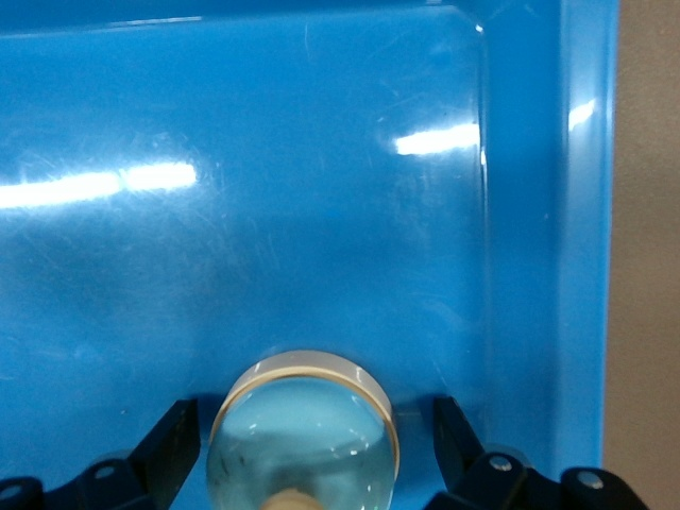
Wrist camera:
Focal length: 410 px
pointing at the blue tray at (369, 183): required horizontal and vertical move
Move 20 millimeters to the right and 87 millimeters up to align with the blue tray at (369, 183).
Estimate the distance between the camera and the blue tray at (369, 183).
136 millimeters or so.
